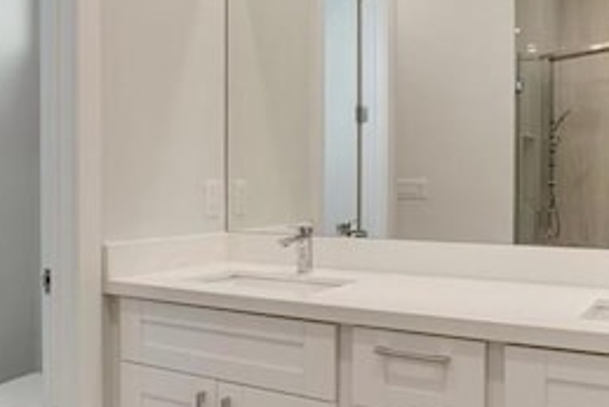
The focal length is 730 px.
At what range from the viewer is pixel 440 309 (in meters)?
1.68

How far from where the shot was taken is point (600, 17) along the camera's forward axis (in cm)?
201

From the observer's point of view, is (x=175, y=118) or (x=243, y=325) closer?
(x=243, y=325)

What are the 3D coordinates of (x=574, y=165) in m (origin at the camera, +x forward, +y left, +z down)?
(2.06, -0.69, -0.11)

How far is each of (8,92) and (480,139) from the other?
1845 millimetres

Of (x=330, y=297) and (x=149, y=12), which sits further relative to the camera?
(x=149, y=12)

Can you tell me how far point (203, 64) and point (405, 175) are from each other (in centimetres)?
73

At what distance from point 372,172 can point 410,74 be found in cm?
32

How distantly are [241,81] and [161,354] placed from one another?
3.21 ft

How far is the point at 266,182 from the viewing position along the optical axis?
246 cm

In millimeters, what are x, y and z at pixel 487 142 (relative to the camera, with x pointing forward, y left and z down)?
(2194, -507, -181)

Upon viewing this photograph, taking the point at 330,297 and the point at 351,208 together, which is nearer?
the point at 330,297

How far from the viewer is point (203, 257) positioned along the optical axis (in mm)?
2374

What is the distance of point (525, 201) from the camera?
211cm

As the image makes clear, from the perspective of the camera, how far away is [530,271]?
2.09 m

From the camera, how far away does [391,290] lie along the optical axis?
1.94m

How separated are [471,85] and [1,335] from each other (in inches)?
79.7

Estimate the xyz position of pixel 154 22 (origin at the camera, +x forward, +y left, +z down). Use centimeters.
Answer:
(215, 46, -55)

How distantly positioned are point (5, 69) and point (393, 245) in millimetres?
1713

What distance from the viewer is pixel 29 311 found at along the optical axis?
118 inches

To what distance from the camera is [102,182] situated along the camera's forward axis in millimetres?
1962
